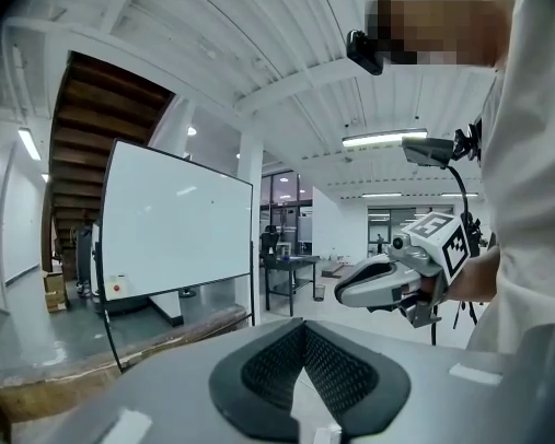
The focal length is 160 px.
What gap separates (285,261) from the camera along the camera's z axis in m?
2.326

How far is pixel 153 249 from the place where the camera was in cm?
90.6

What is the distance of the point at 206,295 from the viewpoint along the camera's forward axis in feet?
7.495

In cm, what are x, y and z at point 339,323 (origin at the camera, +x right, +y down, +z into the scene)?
(84.4, 141.2, 193.2)

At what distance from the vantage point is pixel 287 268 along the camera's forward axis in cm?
228.6

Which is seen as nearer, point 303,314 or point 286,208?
point 303,314

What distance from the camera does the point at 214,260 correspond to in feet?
4.166

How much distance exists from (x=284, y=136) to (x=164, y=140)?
5.930 feet

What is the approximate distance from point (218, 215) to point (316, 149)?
2.522m

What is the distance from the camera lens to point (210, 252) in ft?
4.117

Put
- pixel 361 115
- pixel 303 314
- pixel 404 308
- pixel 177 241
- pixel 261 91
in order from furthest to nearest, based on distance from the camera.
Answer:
pixel 303 314 → pixel 361 115 → pixel 261 91 → pixel 177 241 → pixel 404 308

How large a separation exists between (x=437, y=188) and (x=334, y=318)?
4844 mm

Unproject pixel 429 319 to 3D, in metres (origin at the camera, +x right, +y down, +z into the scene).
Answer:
(0.219, 0.141, 0.155)

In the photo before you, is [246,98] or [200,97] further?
[246,98]

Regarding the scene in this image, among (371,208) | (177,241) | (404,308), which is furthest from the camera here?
(371,208)

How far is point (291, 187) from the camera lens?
17.016 feet

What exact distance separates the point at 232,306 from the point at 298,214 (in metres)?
3.676

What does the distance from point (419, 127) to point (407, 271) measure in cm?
296.6

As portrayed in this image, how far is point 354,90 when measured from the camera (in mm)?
1550

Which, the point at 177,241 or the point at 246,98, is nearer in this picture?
the point at 177,241

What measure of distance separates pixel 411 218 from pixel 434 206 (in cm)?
126.9

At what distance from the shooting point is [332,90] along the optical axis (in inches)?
63.94

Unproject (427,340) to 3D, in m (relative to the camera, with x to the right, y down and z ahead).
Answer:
(1.712, 1.365, 1.150)
